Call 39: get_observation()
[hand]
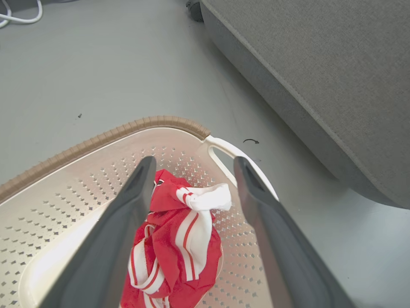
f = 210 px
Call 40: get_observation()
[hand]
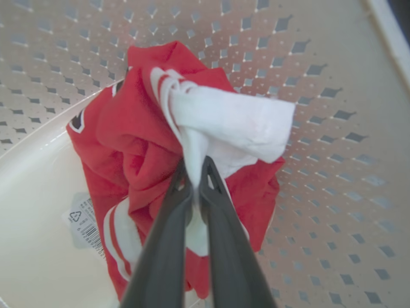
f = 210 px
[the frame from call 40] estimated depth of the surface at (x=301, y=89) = 0.10 metres
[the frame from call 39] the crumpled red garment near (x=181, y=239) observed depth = 0.22 metres
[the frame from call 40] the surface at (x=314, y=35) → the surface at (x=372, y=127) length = 0.04 metres
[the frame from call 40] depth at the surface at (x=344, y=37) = 0.07 metres
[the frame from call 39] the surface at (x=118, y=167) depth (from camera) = 0.25 metres
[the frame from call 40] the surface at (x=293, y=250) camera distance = 0.15 metres
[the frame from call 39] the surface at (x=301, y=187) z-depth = 0.40 metres
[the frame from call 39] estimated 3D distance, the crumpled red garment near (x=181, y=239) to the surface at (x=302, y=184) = 0.29 metres
